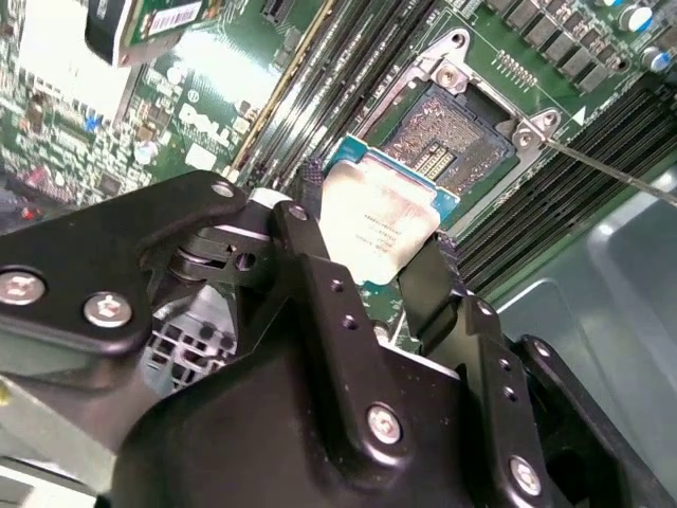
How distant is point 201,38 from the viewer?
0.590ft

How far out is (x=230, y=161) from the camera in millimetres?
214

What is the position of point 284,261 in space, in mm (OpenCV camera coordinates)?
(-12, 2, 95)

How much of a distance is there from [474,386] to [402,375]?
0.051ft

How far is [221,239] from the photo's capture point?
0.10 m

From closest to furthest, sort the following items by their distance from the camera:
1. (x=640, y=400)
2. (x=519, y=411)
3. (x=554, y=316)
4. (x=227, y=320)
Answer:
(x=519, y=411) < (x=640, y=400) < (x=554, y=316) < (x=227, y=320)

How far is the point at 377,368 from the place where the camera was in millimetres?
71

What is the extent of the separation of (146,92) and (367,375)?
18.5 cm

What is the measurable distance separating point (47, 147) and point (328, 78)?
154 mm

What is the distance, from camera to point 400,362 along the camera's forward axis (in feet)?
0.28

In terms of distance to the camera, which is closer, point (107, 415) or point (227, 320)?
point (107, 415)

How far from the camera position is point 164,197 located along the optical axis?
0.09 m

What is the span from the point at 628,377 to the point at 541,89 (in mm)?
125

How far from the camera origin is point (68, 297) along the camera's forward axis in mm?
60

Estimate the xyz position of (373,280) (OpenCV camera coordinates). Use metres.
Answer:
(0.014, 0.011, 0.159)

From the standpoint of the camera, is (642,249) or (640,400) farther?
(642,249)

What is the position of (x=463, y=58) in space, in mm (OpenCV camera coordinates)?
(53, -81, 175)

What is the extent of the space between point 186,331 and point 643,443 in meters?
0.27

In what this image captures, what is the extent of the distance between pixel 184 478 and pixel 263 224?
0.07m

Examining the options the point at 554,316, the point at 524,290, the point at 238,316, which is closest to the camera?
the point at 238,316

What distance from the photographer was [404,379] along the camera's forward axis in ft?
0.27

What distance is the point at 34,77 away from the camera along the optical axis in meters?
0.19

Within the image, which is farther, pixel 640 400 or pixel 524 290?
pixel 524 290
